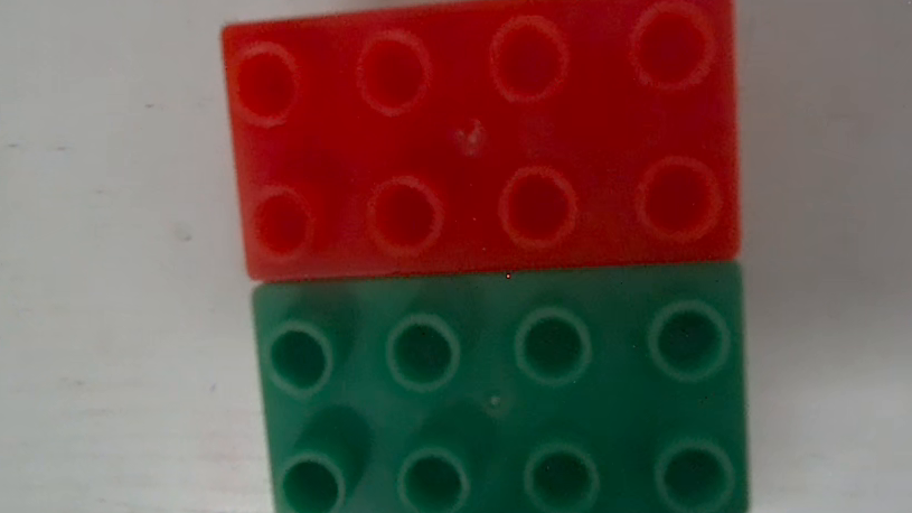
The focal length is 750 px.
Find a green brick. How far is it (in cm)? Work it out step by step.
Position in the image: (490, 395)
Edge pixels: (266, 407), (743, 391)
Size in the image = sqrt((743 - 266)^2 + (407 - 391)^2) = 477 px
Real size ≈ 6.0 cm
Depth = focal length * real size / size in the image = 750 * 6.0 / 477 = 9.4 cm
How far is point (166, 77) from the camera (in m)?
0.134
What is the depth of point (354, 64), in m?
0.090
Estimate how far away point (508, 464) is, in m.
0.095
